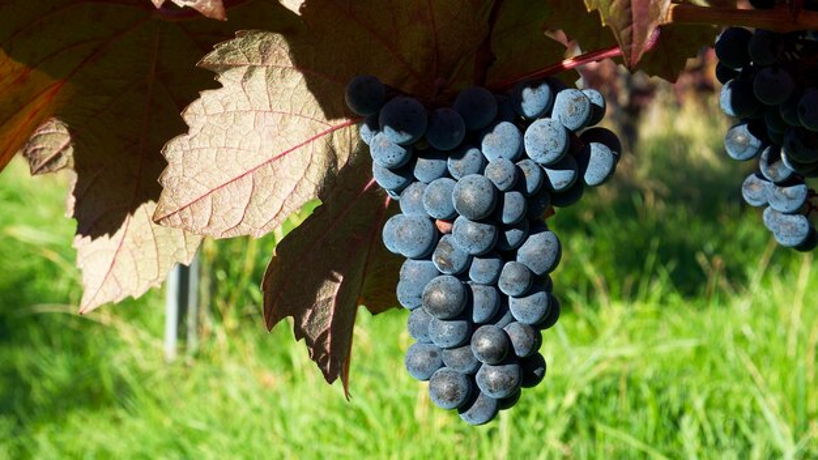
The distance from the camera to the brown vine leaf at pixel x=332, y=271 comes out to 53.7 cm.
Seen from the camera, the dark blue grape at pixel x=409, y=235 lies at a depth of 51.1 cm.
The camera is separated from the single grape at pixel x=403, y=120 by 49.4 cm.
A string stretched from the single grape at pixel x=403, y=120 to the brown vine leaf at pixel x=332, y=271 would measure 7.1 cm.
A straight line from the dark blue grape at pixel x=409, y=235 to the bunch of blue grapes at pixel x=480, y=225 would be 2.5 cm long.
